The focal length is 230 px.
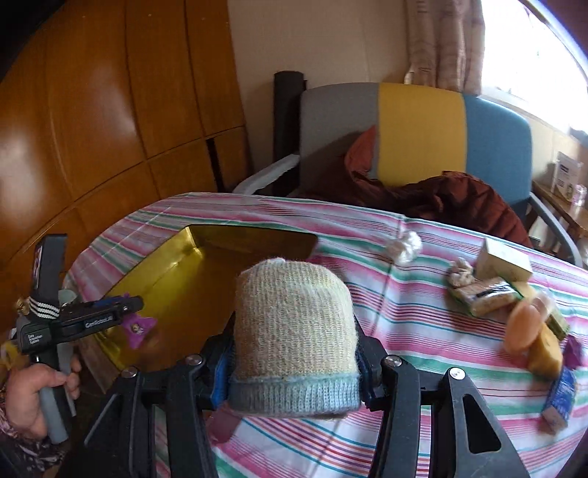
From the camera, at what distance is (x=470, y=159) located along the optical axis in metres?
0.633

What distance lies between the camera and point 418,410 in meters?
0.047

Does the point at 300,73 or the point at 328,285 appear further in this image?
the point at 300,73

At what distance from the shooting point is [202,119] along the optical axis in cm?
97.4

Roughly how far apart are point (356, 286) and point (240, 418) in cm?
20.9

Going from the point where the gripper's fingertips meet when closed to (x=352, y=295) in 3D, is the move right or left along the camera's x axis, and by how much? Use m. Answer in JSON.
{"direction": "right", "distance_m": 0.074}

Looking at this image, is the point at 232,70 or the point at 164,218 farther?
the point at 232,70

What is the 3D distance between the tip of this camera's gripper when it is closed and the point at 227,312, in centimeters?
18.2

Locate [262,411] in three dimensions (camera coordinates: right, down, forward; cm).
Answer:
(-1.0, 5.1, 6.2)

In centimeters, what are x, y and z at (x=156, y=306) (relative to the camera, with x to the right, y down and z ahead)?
(-21.7, 7.9, 30.6)

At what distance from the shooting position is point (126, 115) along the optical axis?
59.7cm

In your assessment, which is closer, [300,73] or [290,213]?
[290,213]

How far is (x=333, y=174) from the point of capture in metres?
0.777

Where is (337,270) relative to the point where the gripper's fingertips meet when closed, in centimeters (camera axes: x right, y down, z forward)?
(6.2, -1.7, 18.4)

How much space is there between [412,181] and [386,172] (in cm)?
11.6

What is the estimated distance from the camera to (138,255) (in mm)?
442

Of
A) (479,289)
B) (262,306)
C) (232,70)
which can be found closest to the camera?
(262,306)

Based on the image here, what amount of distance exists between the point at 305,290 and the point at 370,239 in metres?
0.311

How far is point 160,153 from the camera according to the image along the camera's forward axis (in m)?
0.822

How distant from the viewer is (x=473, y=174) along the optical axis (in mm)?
651

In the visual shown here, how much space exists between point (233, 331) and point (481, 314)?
0.941 ft

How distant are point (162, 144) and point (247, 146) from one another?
648 mm

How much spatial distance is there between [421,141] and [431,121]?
4.13 inches

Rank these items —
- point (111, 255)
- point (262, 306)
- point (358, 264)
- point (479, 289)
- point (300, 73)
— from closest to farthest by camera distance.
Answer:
1. point (262, 306)
2. point (479, 289)
3. point (358, 264)
4. point (111, 255)
5. point (300, 73)

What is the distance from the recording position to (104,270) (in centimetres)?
41.4

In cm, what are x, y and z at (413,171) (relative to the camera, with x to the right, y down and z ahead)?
(49.8, -34.8, 78.3)

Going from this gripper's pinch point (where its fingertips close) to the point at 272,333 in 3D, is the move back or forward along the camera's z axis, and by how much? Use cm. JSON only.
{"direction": "back", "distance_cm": 5.2}
